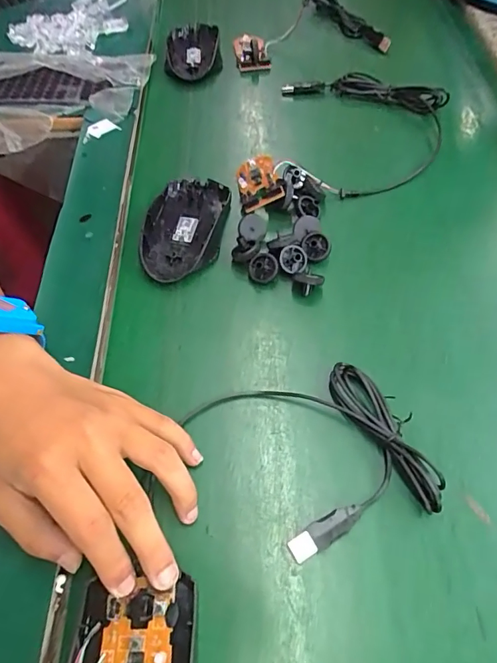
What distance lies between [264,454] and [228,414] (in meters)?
0.036

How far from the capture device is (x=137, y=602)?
0.240m

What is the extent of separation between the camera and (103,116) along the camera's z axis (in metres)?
0.452

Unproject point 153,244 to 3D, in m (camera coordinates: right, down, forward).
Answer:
(-0.080, -0.073, 0.372)

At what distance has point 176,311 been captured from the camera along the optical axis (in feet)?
1.145

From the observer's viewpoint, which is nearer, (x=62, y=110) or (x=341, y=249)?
(x=341, y=249)

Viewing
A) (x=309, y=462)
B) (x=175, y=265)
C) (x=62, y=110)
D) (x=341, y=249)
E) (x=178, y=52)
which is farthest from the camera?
(x=178, y=52)

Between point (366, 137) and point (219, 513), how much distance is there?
419mm

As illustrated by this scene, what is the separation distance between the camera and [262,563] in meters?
0.251

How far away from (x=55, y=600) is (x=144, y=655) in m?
0.059

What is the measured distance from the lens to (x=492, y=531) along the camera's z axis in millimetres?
257

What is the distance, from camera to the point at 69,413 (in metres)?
0.236

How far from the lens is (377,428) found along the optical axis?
0.906ft

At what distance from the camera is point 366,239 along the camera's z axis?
398mm

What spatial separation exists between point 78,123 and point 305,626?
0.480m

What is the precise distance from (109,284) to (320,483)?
8.60 inches

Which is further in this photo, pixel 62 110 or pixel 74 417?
pixel 62 110

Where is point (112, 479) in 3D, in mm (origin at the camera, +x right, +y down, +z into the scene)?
(-69, 75, 227)

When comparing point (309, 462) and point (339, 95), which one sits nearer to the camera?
point (309, 462)

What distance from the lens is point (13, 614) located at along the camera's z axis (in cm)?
25.0

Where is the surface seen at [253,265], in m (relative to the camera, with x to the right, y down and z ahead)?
(0.004, -0.052, 0.347)

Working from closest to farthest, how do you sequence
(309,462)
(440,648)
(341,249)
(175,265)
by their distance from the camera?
(440,648), (309,462), (175,265), (341,249)

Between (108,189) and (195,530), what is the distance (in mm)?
308
